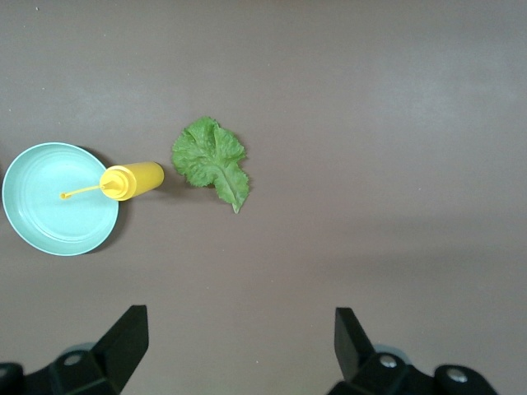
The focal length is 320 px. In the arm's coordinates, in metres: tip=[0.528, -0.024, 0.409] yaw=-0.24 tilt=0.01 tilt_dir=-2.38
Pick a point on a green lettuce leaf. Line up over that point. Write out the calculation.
Green lettuce leaf: pixel (207, 151)
Spot straight below the gripper: (258, 203)
Offset right in the image ≈ -0.086 m
Offset up in the image ≈ 0.092 m
Image right, in the arm's axes = (cos(yaw), sin(yaw)) = (cos(-0.24), sin(-0.24)) = (0.971, -0.238)
Image up, in the arm's axes = (-sin(yaw), cos(yaw)) = (0.238, 0.971)
Move = offset right · image right + offset up · image up = -0.086 · (0.971, -0.238) + 0.092 · (0.238, 0.971) = (-0.062, 0.110) m
New position = tip + move = (0.528, -0.024) + (-0.062, 0.110) = (0.466, 0.086) m
Length of the move = √((-0.062)² + 0.110²) = 0.126 m
Lined up already (within 0.02 m)? 0.126 ≥ 0.02, so no
